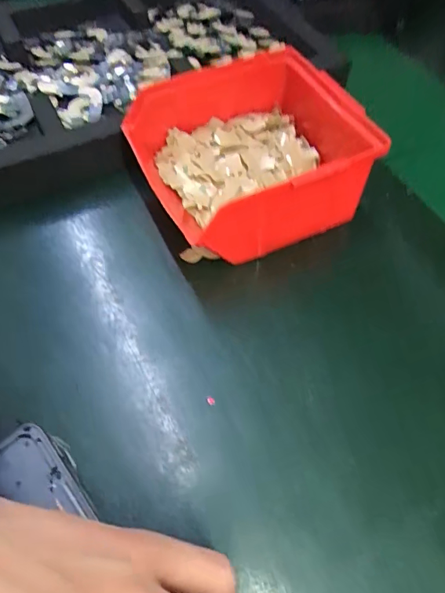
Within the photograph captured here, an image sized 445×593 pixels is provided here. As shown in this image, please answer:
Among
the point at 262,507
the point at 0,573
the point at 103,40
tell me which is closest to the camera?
the point at 0,573

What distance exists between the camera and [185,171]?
1.017 ft

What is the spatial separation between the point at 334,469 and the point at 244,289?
125 mm

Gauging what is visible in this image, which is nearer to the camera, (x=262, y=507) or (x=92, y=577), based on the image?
(x=92, y=577)

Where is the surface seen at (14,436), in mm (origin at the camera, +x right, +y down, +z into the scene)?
(-95, 64, 208)

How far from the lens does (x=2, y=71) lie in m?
0.390

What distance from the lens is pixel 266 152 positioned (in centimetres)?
32.1

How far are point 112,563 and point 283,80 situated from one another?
310mm

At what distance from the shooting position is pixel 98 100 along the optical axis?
37.9 cm

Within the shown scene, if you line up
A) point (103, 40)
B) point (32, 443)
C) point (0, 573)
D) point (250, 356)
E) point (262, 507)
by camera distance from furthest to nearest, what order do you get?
point (103, 40), point (250, 356), point (262, 507), point (32, 443), point (0, 573)

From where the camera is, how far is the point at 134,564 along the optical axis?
0.154 metres

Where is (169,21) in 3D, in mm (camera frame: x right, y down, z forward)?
(-49, -256, 423)

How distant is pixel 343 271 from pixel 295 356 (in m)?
0.066

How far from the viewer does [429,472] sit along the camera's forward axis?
0.249 m

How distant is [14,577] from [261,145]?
28.5 cm

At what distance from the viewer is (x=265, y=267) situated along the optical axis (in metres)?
0.306

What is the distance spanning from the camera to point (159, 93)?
305mm

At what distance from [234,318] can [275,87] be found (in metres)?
0.170

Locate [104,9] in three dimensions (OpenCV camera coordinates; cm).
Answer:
(-10.8, -26.3, 41.7)

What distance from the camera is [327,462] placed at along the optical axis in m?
0.270

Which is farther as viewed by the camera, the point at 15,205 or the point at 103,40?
the point at 103,40

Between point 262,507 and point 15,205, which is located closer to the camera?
point 262,507

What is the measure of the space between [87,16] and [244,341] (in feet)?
1.147
